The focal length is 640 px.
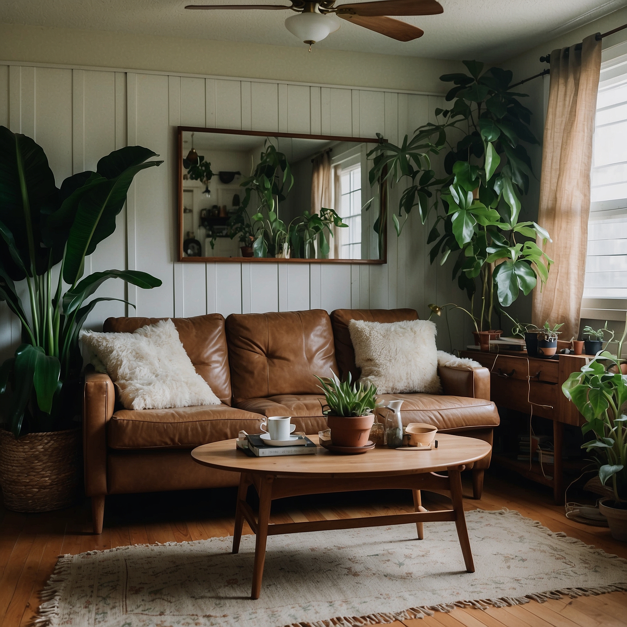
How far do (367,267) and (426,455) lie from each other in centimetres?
218

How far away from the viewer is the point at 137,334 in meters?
3.30

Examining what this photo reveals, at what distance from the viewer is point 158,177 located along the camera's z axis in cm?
382

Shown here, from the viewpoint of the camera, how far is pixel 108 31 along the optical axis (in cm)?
372

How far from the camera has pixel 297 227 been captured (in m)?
4.04

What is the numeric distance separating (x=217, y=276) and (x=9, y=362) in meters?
1.37

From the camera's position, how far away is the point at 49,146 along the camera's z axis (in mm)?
3645

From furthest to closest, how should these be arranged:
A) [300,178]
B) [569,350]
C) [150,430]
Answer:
[300,178]
[569,350]
[150,430]

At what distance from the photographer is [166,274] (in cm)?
384

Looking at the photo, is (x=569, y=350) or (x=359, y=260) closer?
(x=569, y=350)

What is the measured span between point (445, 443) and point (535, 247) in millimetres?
1525

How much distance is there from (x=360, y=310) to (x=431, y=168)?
1191 millimetres

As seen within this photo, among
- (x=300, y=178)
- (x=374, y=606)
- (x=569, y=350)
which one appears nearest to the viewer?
(x=374, y=606)

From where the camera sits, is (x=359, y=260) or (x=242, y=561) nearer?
(x=242, y=561)

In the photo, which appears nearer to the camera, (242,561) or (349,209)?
(242,561)

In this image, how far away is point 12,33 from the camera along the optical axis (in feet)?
11.7

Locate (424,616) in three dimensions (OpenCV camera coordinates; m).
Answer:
(0.35, 0.96, 2.02)

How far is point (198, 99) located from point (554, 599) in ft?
10.6

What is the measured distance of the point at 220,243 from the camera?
12.8 ft

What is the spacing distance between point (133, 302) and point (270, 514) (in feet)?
5.14

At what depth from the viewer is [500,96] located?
390 cm

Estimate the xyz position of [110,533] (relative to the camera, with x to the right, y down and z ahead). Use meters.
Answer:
(-0.89, 0.96, 2.78)

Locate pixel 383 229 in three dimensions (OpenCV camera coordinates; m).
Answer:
(0.46, -0.56, 4.24)
